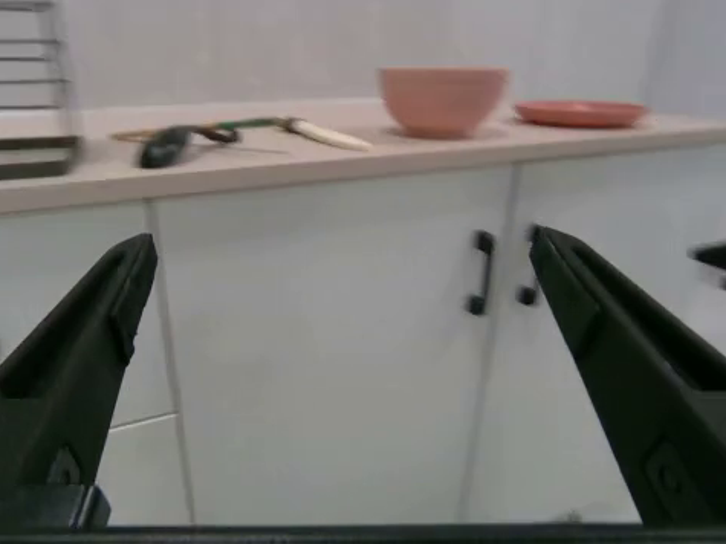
### Please identify which of the point at (635, 332) and the point at (601, 228) is nearest the camera.
the point at (635, 332)

### Report the point-to-point distance between the point at (182, 420) and the point at (265, 252).
19.2 centimetres

### What is the direct line distance between the point at (601, 228) and the point at (560, 297)?
64.3 centimetres

### Estimate how far from the lens the point at (265, 252) is.
46.8 centimetres

### Which is closest to the camera between the point at (16, 178) and the point at (560, 297)?
the point at (560, 297)

### I'd like to know the distance between the point at (16, 178) and the point at (469, 387).
56.9 centimetres

### Which one is less deep in the scene, the point at (182, 420) or the point at (469, 387)?
the point at (182, 420)

